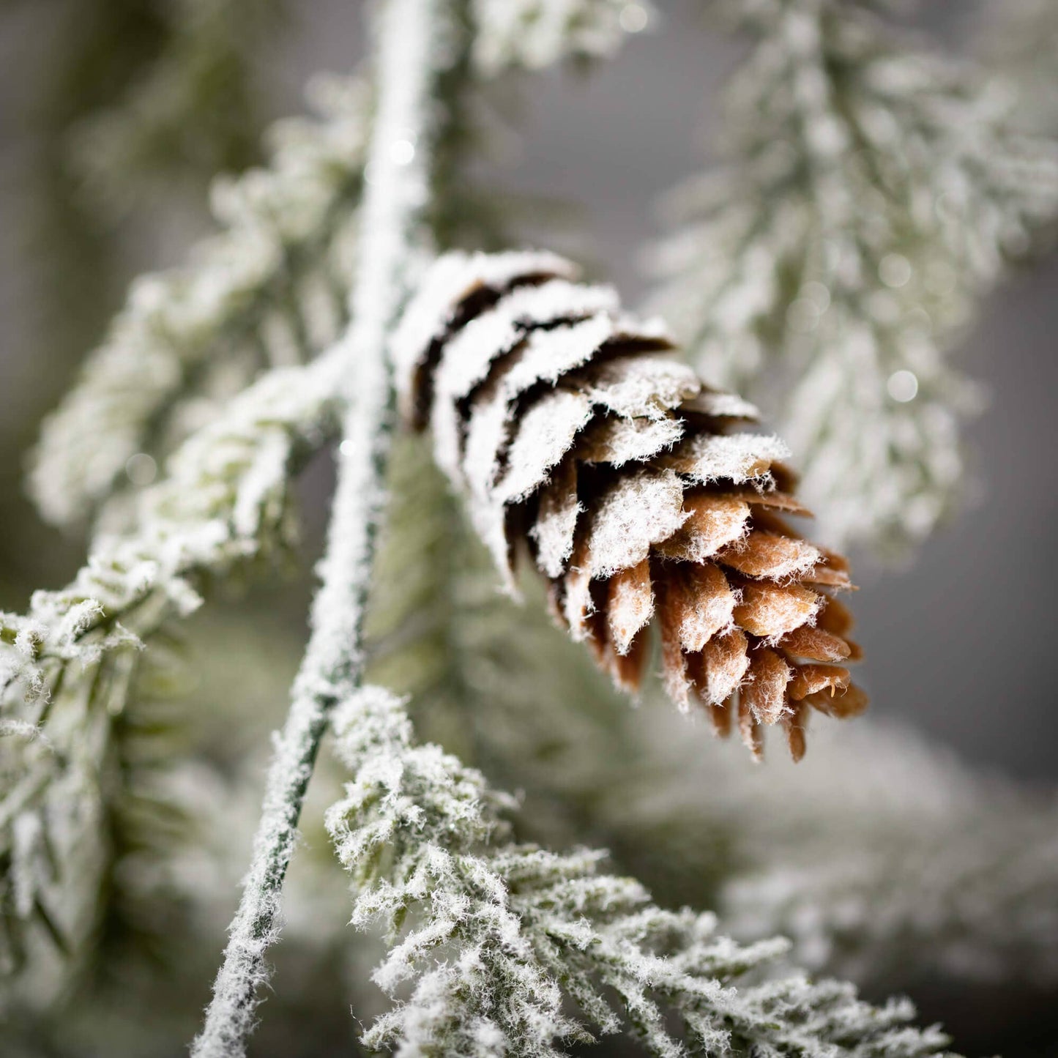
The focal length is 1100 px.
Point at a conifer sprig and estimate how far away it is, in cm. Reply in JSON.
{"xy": [217, 310], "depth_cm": 12.3}
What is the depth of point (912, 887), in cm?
11.9
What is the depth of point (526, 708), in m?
0.121
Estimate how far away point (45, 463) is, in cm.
12.3
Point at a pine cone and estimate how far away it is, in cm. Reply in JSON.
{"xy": [625, 489], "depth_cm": 8.2}
